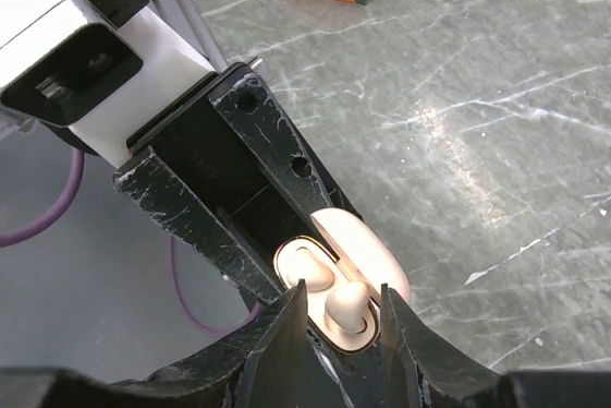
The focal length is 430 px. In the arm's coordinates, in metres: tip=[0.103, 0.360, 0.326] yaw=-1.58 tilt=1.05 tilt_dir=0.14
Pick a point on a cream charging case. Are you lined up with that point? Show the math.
Cream charging case: pixel (364, 264)
Spot straight below the gripper: (346, 296)
Offset right in the image ≈ 0.006 m
Offset up in the image ≈ 0.012 m
Image right, in the arm's axes = (cos(yaw), sin(yaw)) = (cos(-1.58), sin(-1.58)) = (-0.009, -1.000)
Image up, in the arm's axes = (-sin(yaw), cos(yaw)) = (1.000, -0.009)
Move = offset right * image right + offset up * image up = 0.006 * (-0.009, -1.000) + 0.012 * (1.000, -0.009) = (0.012, -0.006) m
Target = tip + move = (0.103, 0.360) + (0.012, -0.006) = (0.115, 0.354) m
Distance to move = sqrt(0.012^2 + (-0.006)^2) = 0.013 m
Lined up (within 0.02 m)? 0.013 < 0.02, so yes
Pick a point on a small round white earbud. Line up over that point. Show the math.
Small round white earbud: pixel (306, 266)
Spot straight below the gripper: (346, 296)
Offset right in the image ≈ -0.018 m
Offset up in the image ≈ 0.012 m
Image right, in the arm's axes = (cos(yaw), sin(yaw)) = (cos(-1.58), sin(-1.58)) = (-0.009, -1.000)
Image up, in the arm's axes = (-sin(yaw), cos(yaw)) = (1.000, -0.009)
Move = offset right * image right + offset up * image up = -0.018 * (-0.009, -1.000) + 0.012 * (1.000, -0.009) = (0.012, 0.018) m
Target = tip + move = (0.103, 0.360) + (0.012, 0.018) = (0.115, 0.378) m
Distance to move = sqrt(0.012^2 + 0.018^2) = 0.022 m
Lined up to begin with (within 0.02 m)? 0.022 >= 0.02, so no
